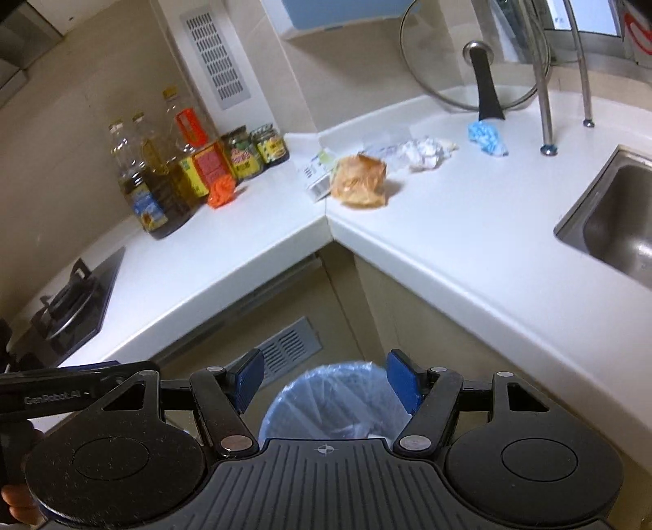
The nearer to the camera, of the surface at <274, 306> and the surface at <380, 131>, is the surface at <274, 306>.
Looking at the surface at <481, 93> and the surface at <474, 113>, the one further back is the surface at <474, 113>.
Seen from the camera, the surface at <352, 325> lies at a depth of 20.3 in.
